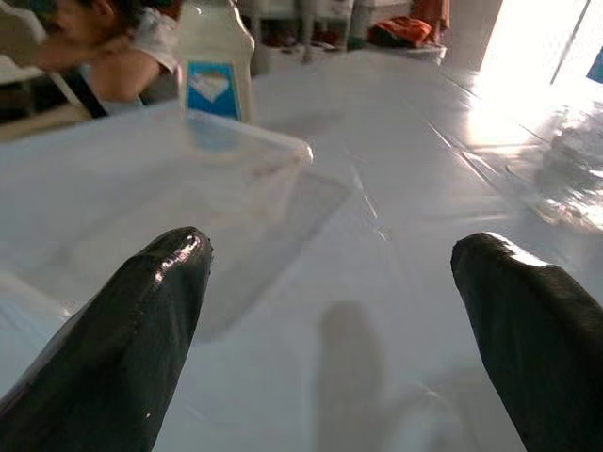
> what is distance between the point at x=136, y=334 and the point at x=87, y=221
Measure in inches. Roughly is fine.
8 inches
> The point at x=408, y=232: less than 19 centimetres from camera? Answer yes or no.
no
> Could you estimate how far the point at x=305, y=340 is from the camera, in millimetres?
169 millimetres
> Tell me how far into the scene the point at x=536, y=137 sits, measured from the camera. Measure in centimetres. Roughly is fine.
42 centimetres
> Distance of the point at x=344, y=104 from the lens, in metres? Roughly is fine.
0.46 metres
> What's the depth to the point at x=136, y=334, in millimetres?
62 millimetres
